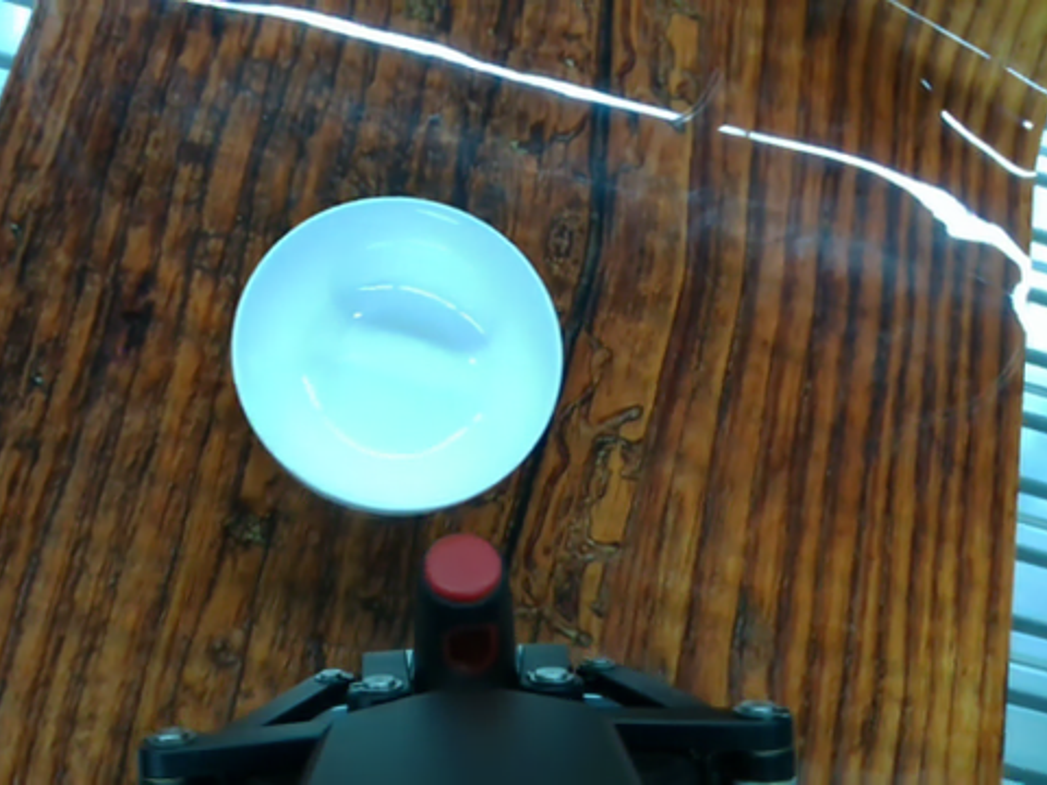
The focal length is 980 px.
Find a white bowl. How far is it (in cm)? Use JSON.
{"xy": [395, 319], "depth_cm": 52.7}
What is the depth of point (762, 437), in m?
0.559
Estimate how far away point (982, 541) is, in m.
0.565
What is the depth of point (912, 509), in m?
0.563
